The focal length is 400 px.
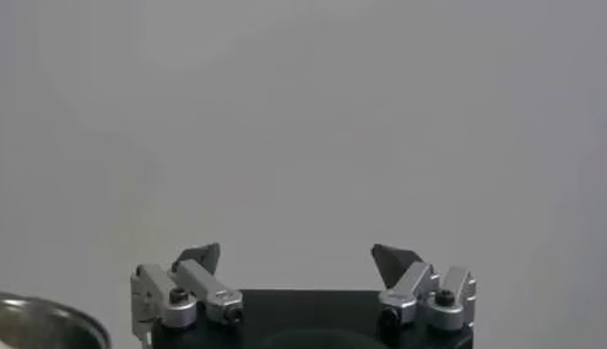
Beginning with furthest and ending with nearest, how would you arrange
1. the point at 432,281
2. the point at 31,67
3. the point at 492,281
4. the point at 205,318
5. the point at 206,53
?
the point at 31,67, the point at 206,53, the point at 492,281, the point at 432,281, the point at 205,318

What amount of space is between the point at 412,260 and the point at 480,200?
35.3cm

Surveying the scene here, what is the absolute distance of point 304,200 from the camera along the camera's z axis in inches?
22.65

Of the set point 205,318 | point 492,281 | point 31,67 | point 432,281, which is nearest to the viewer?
point 205,318

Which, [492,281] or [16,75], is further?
[16,75]

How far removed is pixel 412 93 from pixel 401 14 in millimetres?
118

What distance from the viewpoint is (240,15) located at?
0.634 metres

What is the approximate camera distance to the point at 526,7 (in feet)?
1.710

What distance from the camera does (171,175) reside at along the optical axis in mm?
632

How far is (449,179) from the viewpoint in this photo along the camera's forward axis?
0.526 m

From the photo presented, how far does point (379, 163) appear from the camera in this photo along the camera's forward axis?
0.553 m

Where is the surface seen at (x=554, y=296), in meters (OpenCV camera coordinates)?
(0.285, 0.139, 0.478)

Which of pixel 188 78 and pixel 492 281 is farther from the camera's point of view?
pixel 188 78

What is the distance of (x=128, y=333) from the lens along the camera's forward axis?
2.028ft

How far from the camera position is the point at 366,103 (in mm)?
568

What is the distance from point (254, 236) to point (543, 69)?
1.438 feet

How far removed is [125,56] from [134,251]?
0.336m

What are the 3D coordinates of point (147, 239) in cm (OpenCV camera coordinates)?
(-24.9, 10.3, 62.9)

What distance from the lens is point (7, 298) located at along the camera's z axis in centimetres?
43.7

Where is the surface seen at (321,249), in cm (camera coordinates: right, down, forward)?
(2.4, 10.3, 56.2)

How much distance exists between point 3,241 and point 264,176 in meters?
0.511

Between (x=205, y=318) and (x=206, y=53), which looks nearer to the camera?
(x=205, y=318)

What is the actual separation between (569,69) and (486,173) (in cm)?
16.0
